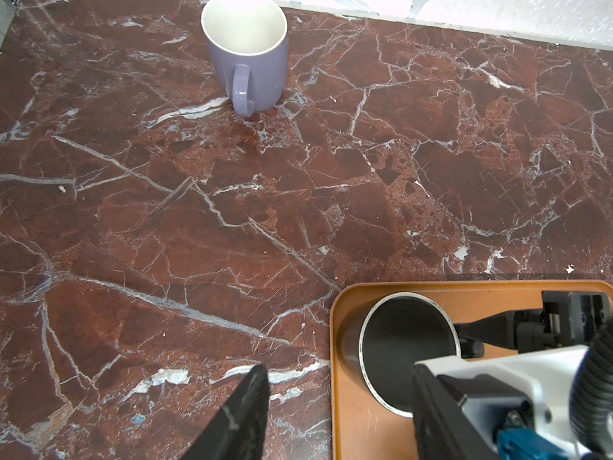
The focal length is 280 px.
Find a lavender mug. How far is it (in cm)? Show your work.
Pixel: (243, 22)
Edges: (211, 61), (287, 40)
Size in the image = √((287 - 211)² + (61 - 40)²) = 79 px
Actual size ≈ 8.3 cm
Distance from the camera = focal length × actual size / size in the image = 280 × 8.3 / 79 = 29.4 cm
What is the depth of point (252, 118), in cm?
35.7
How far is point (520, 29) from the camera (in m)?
0.534
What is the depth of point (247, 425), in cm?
7.5
